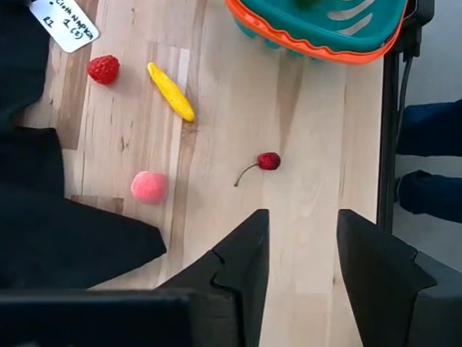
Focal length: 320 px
If the robot picked up the pink ball near (148, 187), which horizontal direction would it need to carry it to reach the cherry near (268, 162)?
Answer:
right
Direction check: does moving the red berry near (104, 69) to the cherry near (268, 162) mean going left or right in the image?
Answer:
right
Measured from the cherry near (268, 162), is the red berry near (104, 69) up or down in the camera frame?
Answer:
up
